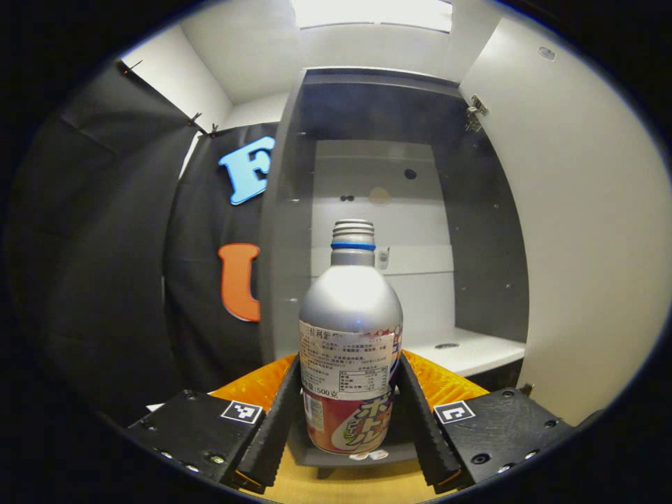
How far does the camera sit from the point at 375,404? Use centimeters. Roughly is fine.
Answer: roughly 9 cm
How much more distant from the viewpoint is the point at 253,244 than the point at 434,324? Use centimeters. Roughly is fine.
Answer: roughly 24 cm
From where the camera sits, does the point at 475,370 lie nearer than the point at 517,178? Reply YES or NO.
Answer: YES
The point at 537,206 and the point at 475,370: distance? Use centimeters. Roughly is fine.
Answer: roughly 26 cm
